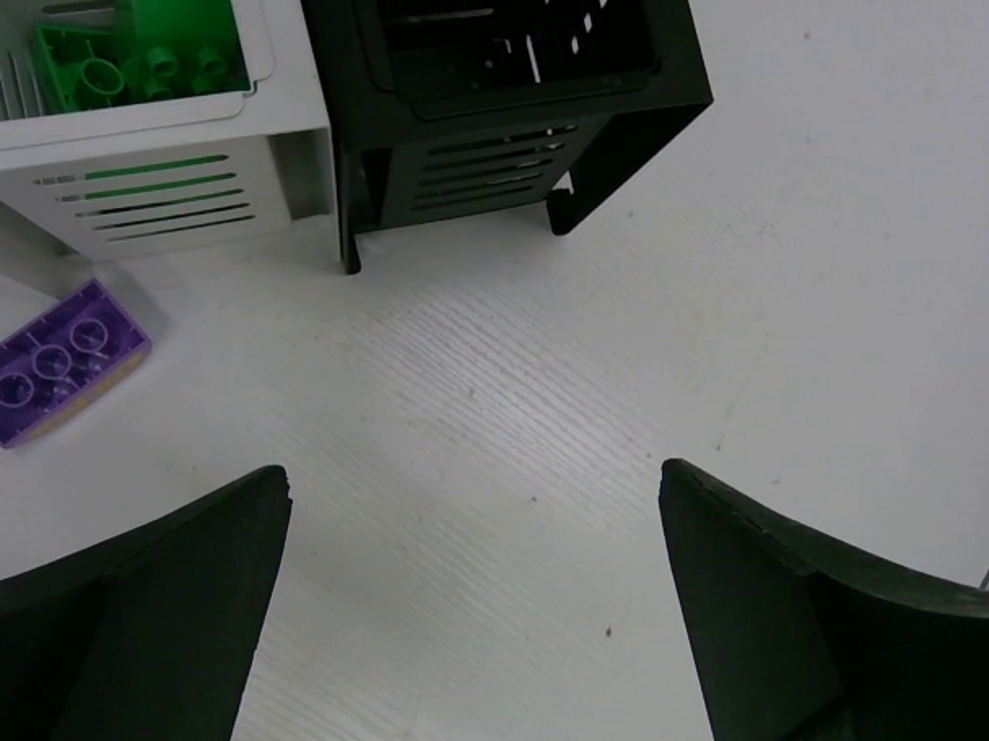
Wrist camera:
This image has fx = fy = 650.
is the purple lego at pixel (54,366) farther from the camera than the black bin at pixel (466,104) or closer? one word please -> farther
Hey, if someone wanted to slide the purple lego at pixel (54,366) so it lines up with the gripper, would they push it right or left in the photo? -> right
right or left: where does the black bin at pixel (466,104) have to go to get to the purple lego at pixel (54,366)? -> left
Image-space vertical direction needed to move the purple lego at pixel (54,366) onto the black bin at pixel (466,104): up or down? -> up
